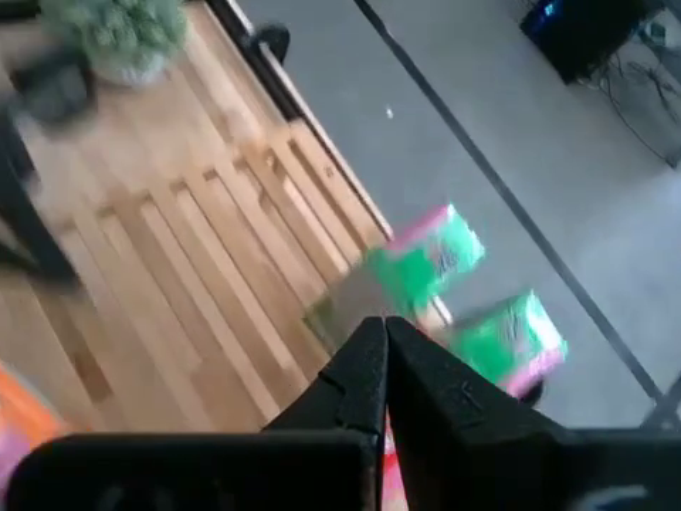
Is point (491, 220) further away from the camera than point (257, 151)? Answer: Yes
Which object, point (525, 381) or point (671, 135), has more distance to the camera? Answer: Point (671, 135)
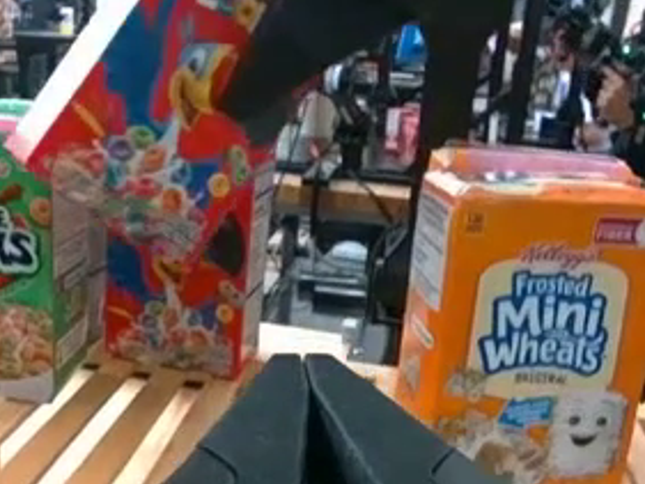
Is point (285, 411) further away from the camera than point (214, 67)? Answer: No
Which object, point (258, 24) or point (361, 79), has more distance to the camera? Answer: Point (361, 79)
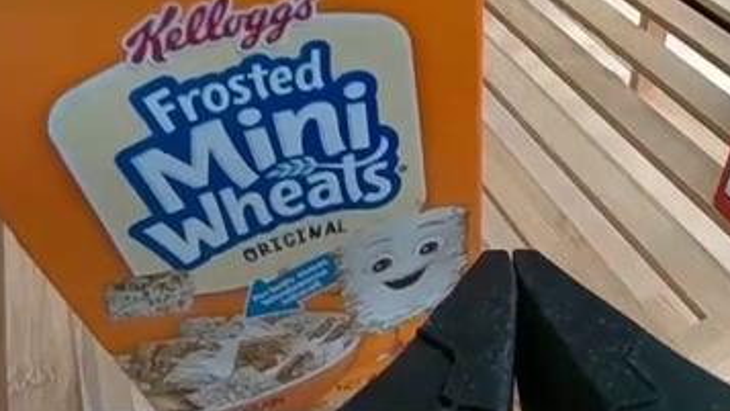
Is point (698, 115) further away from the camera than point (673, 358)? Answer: Yes
